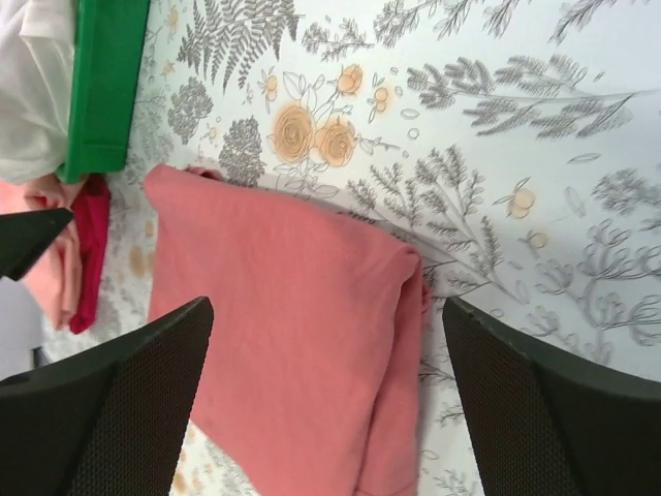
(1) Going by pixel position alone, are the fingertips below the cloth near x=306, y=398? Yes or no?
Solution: no
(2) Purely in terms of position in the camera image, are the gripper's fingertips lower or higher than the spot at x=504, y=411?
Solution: higher
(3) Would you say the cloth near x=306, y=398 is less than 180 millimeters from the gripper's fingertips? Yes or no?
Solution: yes
